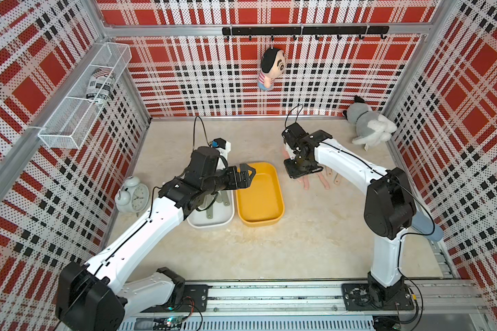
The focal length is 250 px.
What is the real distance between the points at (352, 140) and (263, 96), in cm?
45.8
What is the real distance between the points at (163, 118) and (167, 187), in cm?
80.6
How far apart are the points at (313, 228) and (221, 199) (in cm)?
35.6
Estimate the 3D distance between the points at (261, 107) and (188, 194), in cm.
80.3
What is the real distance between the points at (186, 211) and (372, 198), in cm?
39.3
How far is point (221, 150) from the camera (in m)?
0.707
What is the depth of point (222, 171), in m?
0.691
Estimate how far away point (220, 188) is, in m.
0.670
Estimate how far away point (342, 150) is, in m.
0.618
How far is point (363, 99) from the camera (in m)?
1.185
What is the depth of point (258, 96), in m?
1.216
